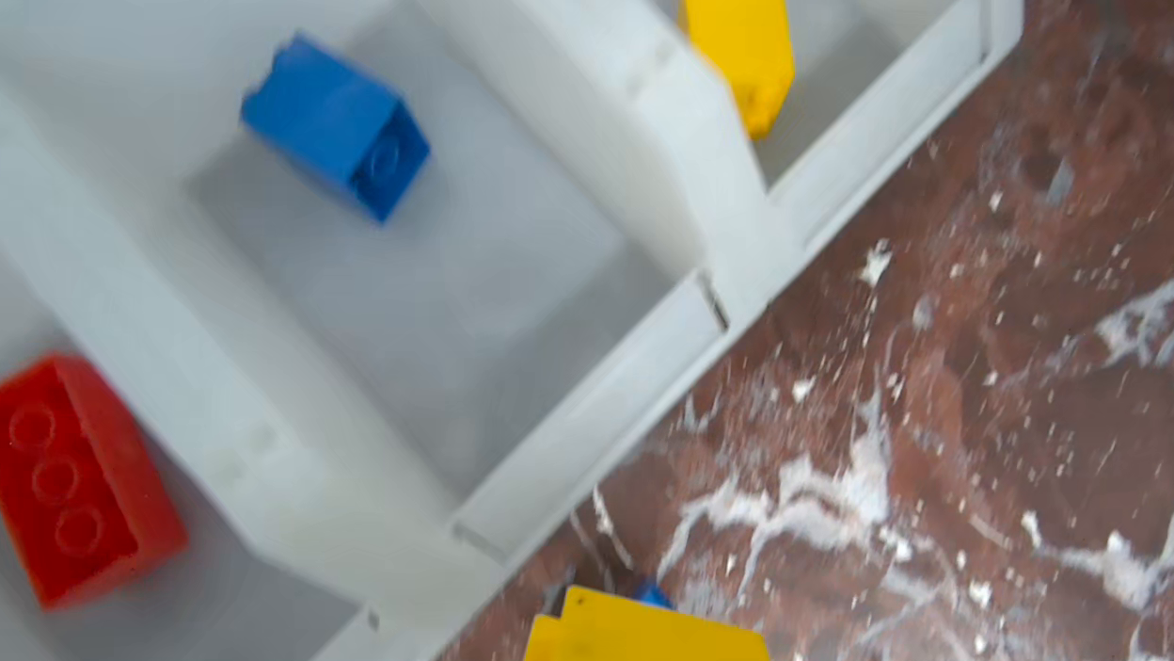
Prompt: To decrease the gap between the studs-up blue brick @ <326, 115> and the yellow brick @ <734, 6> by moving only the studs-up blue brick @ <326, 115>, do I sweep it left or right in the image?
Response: Right.

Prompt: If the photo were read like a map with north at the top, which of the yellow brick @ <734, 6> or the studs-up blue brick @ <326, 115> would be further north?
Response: The yellow brick.

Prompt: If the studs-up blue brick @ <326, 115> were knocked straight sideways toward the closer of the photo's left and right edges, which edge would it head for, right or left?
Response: Left.

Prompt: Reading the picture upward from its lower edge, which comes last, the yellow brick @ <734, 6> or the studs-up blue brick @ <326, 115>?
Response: The yellow brick.

